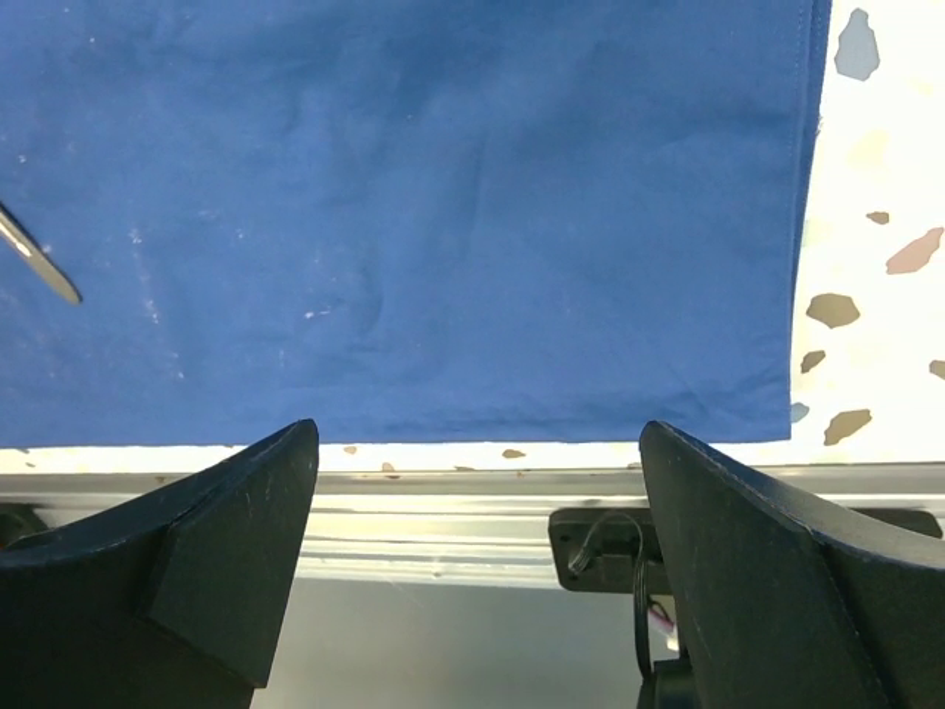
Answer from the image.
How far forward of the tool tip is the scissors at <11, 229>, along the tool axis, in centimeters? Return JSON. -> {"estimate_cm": 14.3}
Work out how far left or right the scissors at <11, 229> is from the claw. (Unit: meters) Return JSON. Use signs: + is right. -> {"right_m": -0.225}
